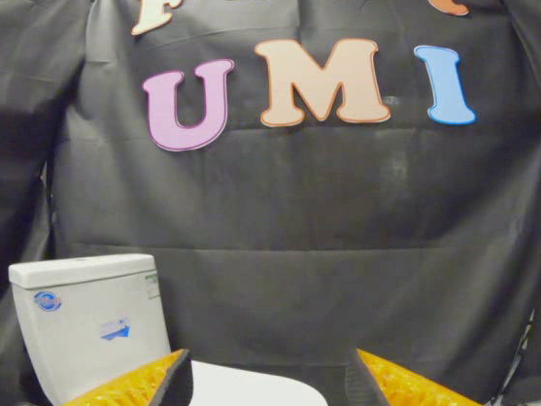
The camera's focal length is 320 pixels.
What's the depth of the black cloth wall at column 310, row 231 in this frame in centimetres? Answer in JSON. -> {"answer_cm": 80.7}
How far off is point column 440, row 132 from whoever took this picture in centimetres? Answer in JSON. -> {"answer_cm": 74.4}
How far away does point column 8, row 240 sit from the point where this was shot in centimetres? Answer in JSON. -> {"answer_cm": 67.3}
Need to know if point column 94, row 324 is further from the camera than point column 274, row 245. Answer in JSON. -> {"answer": false}
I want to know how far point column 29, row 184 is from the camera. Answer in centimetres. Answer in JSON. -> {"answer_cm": 77.8}
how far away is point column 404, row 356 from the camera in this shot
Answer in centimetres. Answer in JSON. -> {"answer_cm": 72.5}
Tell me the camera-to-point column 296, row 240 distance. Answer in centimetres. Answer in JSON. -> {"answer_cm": 81.3}
